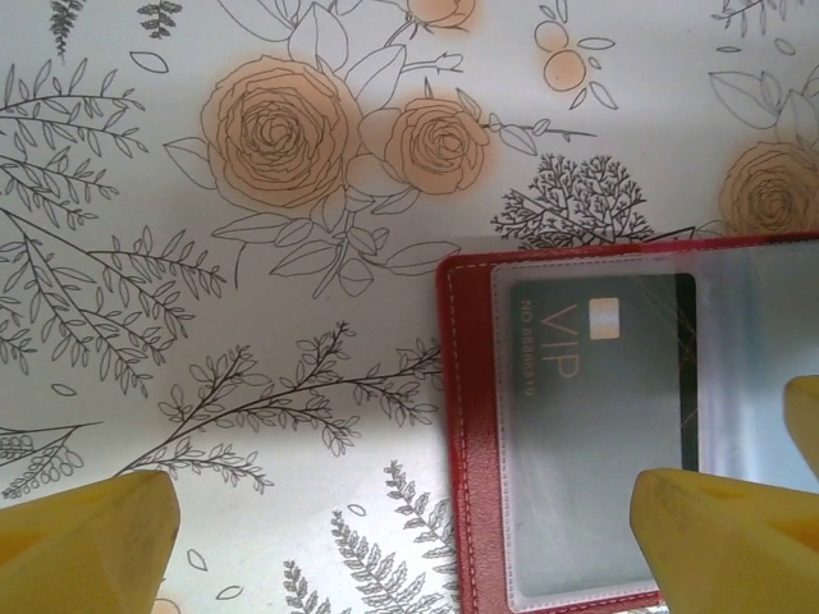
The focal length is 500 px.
jaw tip to the black card near (602,384) distance (cm) = 6.7
the holder near (463,448) distance along gripper axis (cm) = 3.5
the holder near (463,448) L-R distance from jaws (cm; positive means right) = 1.2
